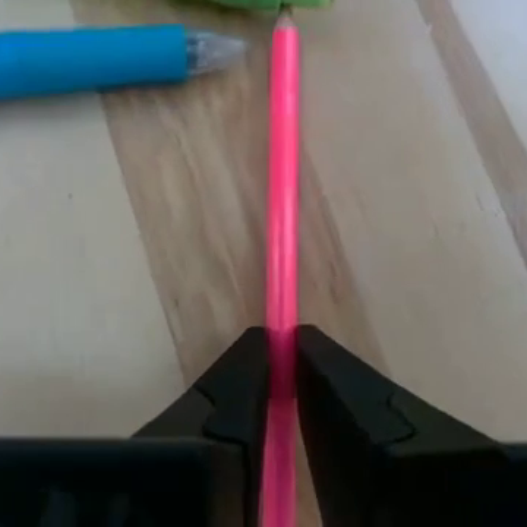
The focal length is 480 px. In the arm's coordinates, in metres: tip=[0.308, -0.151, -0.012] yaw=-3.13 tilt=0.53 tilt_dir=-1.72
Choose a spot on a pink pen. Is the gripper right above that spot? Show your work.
Pink pen: pixel (283, 191)
Going straight down, the gripper lands at: (284, 352)
Offset right in the picture ≈ -0.001 m
Offset up in the picture ≈ 0.036 m
Picture right, in the arm's axes = (cos(yaw), sin(yaw)) = (cos(-3.13), sin(-3.13)) = (-1.000, -0.012)
Picture up, in the arm's axes = (-sin(yaw), cos(yaw)) = (0.012, -1.000)
Move = offset right · picture right + offset up · picture up = -0.001 · (-1.000, -0.012) + 0.036 · (0.012, -1.000) = (0.001, -0.036) m
New position = tip + move = (0.308, -0.151) + (0.001, -0.036) = (0.309, -0.187) m
Distance to move = √(0.001² + (-0.036)²) = 0.036 m
Lined up (within 0.02 m)? 0.036 ≥ 0.02, so no
